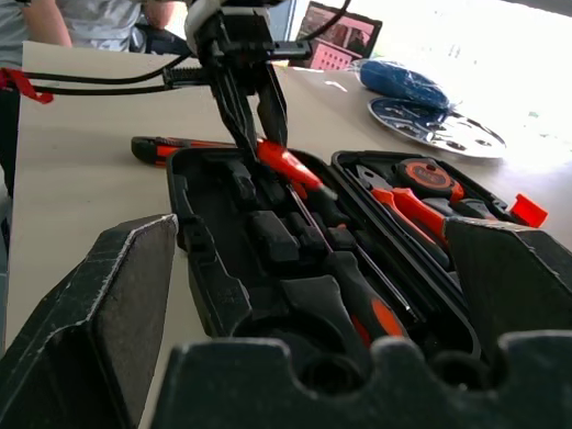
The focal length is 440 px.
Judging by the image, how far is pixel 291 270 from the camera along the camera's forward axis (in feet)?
0.914

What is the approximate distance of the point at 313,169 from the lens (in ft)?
1.243

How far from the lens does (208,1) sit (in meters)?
0.301

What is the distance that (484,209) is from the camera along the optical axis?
0.386 metres

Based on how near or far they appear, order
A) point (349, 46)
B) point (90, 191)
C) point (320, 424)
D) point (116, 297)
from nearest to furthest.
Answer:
1. point (320, 424)
2. point (116, 297)
3. point (90, 191)
4. point (349, 46)

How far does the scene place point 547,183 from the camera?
1.874 ft

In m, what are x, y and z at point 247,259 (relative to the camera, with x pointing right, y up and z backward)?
(-0.025, -0.029, -0.280)

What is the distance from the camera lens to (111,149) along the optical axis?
0.368 meters

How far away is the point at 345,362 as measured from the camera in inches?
1.95

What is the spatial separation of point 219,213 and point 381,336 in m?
0.143

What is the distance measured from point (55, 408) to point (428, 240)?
292 mm

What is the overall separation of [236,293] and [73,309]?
0.179m

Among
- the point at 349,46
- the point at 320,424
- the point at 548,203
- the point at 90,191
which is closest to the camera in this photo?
the point at 320,424

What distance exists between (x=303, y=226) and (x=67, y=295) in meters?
0.242

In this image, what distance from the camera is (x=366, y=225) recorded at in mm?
322

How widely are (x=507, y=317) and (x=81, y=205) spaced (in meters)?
0.293

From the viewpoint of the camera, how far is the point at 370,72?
714 mm

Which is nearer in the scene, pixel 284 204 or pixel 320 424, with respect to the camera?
pixel 320 424

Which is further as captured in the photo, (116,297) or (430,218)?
(430,218)

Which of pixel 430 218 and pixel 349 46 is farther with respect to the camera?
pixel 349 46

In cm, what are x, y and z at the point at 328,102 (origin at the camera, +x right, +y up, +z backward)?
(6.4, 16.8, -64.9)

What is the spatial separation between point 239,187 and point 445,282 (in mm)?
156

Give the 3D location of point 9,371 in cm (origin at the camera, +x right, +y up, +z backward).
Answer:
(-3.5, -2.0, -5.4)
